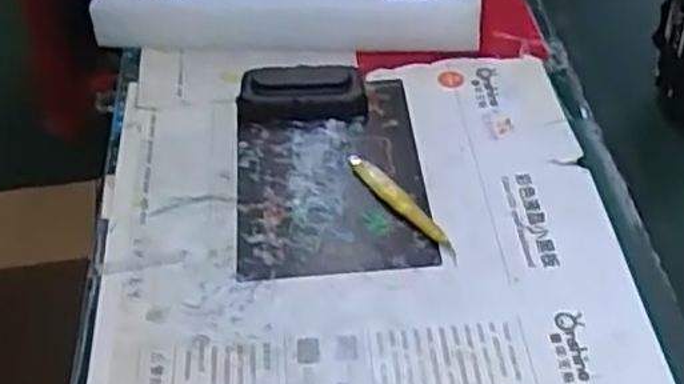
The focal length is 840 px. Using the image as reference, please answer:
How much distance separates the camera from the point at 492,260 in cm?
59.4

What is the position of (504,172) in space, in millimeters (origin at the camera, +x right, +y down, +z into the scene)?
(129, -15, 665)

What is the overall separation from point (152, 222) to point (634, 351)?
0.354 meters

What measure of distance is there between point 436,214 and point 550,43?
0.241m

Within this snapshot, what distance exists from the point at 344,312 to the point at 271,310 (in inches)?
1.98

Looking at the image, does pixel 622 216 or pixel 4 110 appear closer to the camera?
pixel 622 216

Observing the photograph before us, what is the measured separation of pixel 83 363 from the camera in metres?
0.554

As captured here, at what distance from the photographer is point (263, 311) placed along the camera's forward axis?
57.0 cm

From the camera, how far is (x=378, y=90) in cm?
73.2

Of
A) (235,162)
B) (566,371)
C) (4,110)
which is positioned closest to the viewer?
(566,371)

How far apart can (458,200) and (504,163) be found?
0.055 m

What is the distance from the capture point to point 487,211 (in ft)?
2.080

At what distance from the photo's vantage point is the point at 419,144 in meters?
0.689

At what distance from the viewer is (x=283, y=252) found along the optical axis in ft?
2.005

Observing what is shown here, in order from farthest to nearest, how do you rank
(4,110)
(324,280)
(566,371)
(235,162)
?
(4,110) → (235,162) → (324,280) → (566,371)

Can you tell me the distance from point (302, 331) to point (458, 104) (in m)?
0.271

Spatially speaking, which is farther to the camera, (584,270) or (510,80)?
(510,80)

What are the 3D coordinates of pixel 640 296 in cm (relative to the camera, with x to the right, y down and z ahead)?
(19.9, 7.0, 55.5)

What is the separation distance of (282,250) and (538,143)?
227mm

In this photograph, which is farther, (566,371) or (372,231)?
(372,231)

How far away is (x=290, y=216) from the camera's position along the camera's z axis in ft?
2.090

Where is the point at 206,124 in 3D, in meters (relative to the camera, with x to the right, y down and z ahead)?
(-0.117, -0.058, 0.721)

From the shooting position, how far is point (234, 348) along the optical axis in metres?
0.549
